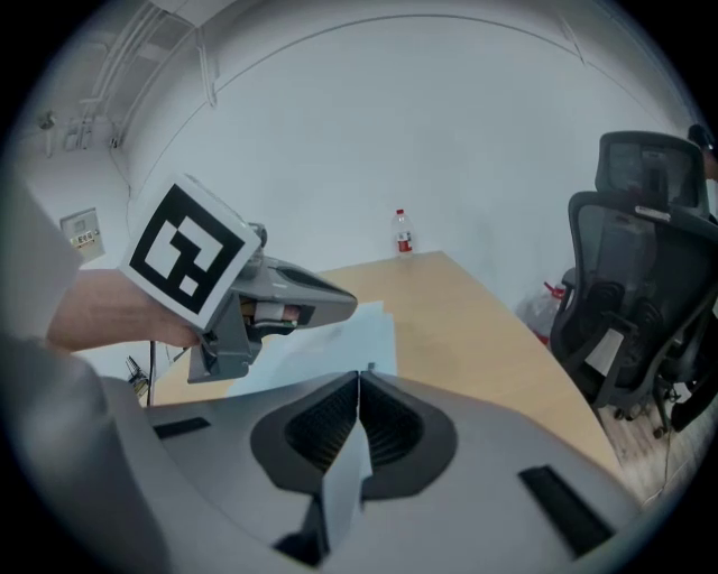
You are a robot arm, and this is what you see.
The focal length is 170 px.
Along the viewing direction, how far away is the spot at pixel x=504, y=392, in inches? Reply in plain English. The z-distance from the camera to the spot at pixel x=504, y=392 is 6.5 inches.
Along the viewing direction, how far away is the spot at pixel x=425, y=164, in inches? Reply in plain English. The z-distance from the camera to the spot at pixel x=425, y=164 is 25.3 inches.
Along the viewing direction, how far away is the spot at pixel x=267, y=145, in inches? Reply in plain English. The z-distance from the camera to the spot at pixel x=267, y=145 is 26.2 inches.
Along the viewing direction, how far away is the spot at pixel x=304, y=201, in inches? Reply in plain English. The z-distance from the camera to the spot at pixel x=304, y=201 is 30.7 inches.
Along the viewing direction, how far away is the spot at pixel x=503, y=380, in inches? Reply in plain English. The z-distance from the camera to the spot at pixel x=503, y=380 is 7.2 inches.
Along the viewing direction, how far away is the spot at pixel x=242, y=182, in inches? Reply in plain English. The z-distance from the camera to the spot at pixel x=242, y=182 is 29.9 inches.
